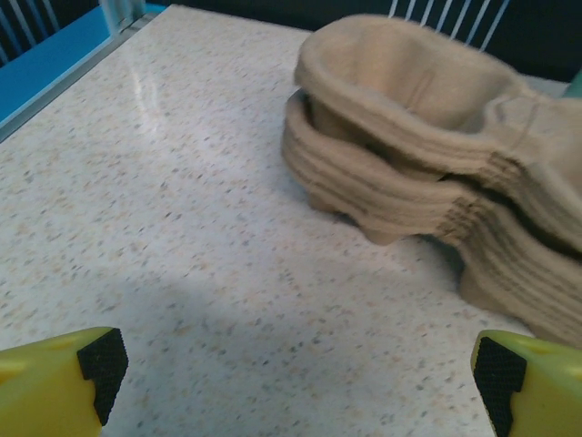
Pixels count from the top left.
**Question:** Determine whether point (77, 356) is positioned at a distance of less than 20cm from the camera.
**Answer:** yes

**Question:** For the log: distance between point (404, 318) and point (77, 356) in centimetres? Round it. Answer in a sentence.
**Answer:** The distance of point (404, 318) from point (77, 356) is about 16cm.

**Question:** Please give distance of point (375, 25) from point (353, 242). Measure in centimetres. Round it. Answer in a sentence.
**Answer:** The real-world distance between point (375, 25) and point (353, 242) is approximately 13cm.

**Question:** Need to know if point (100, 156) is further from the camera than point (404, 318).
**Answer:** yes

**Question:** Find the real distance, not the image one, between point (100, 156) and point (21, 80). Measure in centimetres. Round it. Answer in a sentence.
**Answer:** Point (21, 80) lies at a distance from point (100, 156) of about 17cm.

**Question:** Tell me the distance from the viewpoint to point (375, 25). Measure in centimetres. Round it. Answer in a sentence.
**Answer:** Point (375, 25) lies at roughly 20cm from the camera.

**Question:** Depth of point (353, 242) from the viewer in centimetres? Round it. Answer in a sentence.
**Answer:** Point (353, 242) is at a depth of 22cm.

